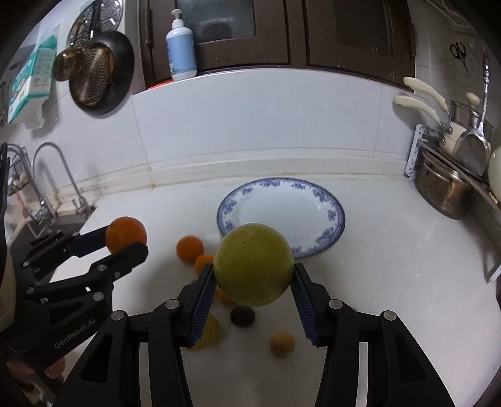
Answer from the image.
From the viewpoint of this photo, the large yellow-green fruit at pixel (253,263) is nine centimetres away.
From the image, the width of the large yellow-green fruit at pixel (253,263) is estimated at four centimetres.
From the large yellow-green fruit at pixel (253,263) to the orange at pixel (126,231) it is eleven centimetres.
